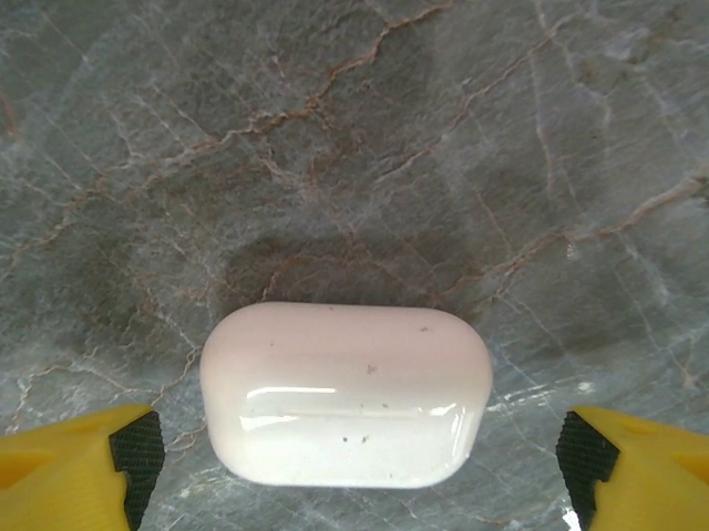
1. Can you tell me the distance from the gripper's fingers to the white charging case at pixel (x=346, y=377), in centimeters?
1.5 cm away.
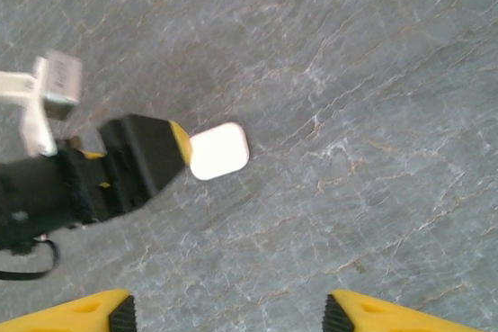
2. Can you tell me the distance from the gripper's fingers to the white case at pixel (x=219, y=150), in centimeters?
23.2 cm away.
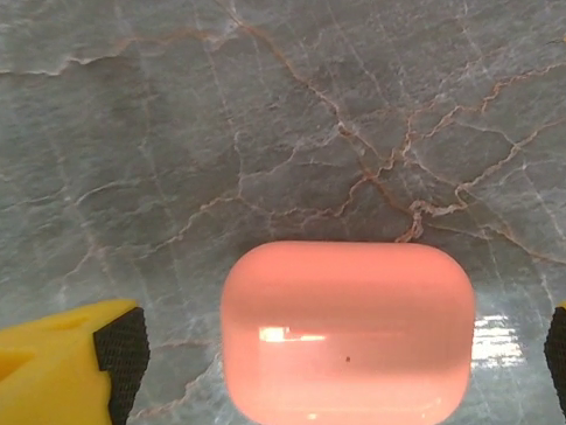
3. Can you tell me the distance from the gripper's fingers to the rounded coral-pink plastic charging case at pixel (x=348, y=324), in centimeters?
1.0 cm away.
